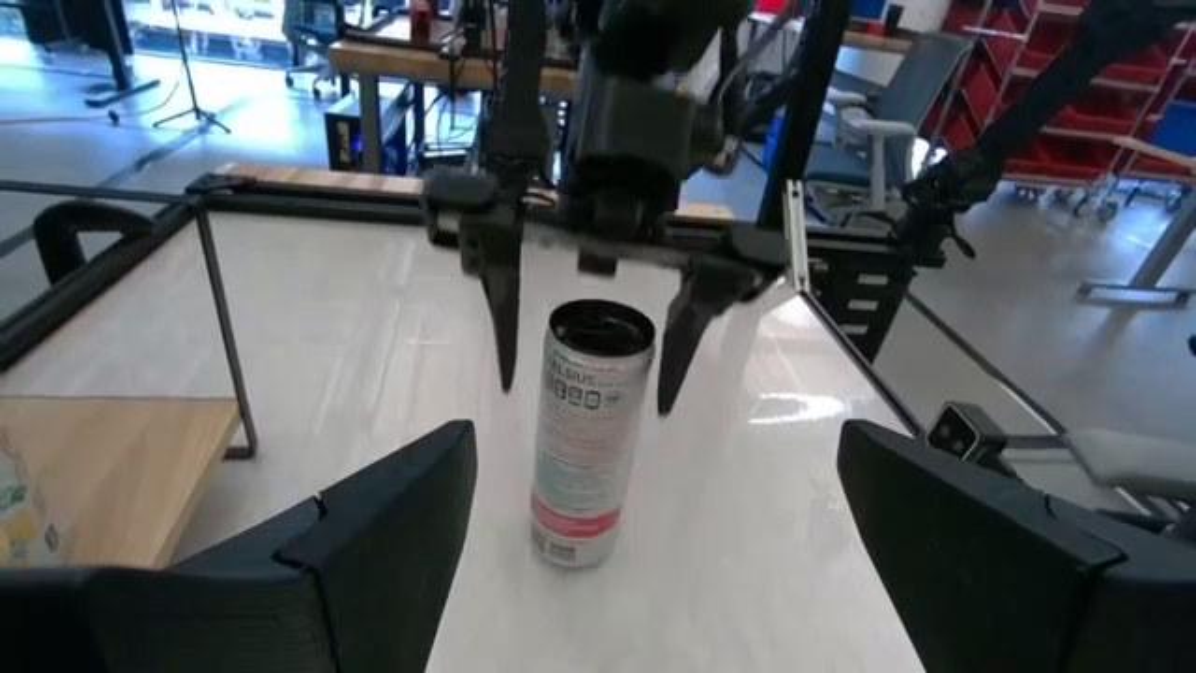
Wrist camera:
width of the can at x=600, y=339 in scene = 51 mm
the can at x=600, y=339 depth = 294 mm
